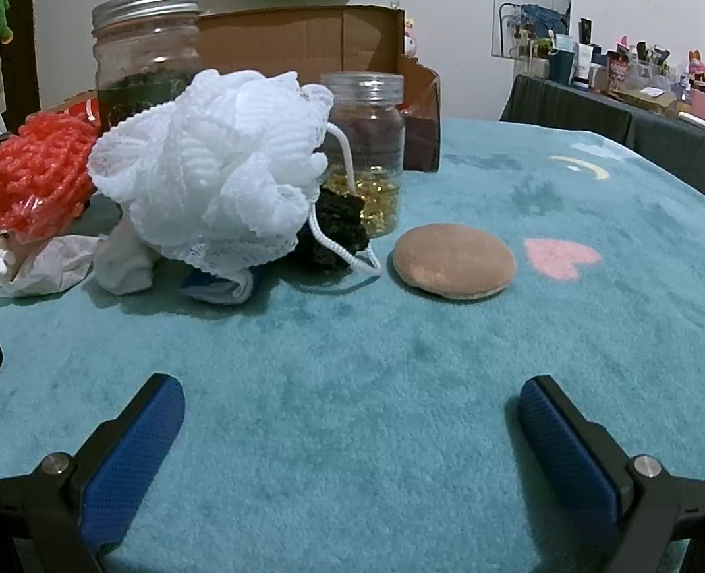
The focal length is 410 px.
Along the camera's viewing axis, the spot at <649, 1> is 915 millimeters out.
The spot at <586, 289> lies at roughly 161 millimeters from the camera.
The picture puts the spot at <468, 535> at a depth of 78 millimeters.
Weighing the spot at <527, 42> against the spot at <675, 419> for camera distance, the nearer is the spot at <675, 419>.
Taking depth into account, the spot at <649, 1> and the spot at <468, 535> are 1774 millimeters apart.
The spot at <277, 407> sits 110 millimeters from the camera.
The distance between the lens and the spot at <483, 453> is 97 millimeters.
